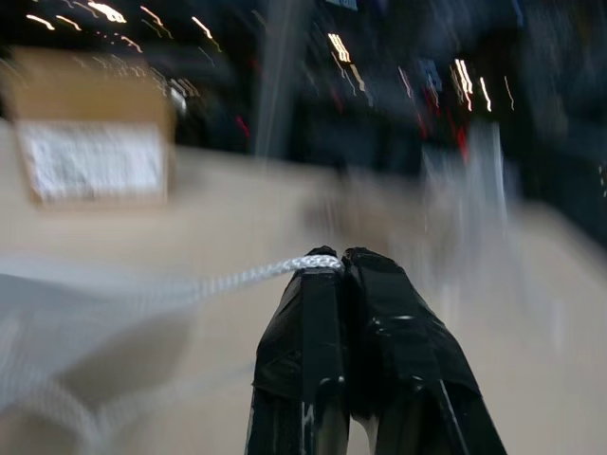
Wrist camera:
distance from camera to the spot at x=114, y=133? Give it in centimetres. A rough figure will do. 38 cm
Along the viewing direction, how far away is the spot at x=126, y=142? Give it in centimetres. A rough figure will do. 38 cm
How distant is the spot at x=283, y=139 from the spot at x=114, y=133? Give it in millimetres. 553 mm
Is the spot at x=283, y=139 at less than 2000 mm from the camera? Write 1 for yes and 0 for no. 1
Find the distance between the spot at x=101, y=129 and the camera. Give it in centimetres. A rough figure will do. 37 cm
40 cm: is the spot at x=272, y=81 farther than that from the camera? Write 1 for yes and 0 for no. 1
